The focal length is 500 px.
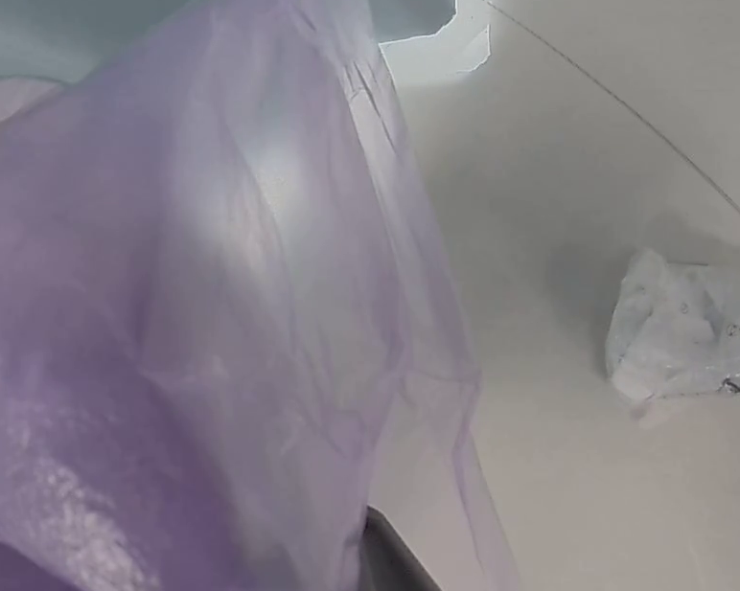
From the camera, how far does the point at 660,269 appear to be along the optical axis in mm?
290

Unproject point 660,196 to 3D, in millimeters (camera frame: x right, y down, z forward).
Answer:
(212, -69, 331)

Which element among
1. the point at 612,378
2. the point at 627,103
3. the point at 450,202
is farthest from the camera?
the point at 450,202

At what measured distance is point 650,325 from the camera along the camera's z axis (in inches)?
11.09

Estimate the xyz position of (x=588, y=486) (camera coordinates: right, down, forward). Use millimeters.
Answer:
(162, 140, 343)

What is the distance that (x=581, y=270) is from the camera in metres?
0.364

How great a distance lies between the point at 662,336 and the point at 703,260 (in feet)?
0.263

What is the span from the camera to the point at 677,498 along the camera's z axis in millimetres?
302

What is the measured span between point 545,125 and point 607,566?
343mm

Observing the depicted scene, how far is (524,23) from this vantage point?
1.319 ft

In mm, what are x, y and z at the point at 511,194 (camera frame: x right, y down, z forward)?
(119, -83, 404)

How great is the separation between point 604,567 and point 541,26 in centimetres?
43.7

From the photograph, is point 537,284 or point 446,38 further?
point 446,38

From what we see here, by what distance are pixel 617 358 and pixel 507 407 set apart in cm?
12.0

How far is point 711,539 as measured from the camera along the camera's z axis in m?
0.283

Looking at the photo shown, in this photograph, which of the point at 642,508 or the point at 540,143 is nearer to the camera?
the point at 642,508

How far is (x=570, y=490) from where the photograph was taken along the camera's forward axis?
13.76 inches

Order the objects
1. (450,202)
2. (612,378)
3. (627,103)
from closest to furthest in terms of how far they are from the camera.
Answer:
(612,378), (627,103), (450,202)

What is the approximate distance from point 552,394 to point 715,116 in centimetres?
23.7

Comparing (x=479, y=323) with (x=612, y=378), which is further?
(x=479, y=323)

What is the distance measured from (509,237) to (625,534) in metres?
0.244

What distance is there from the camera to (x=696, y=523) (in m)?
0.291

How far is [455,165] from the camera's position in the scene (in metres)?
0.438
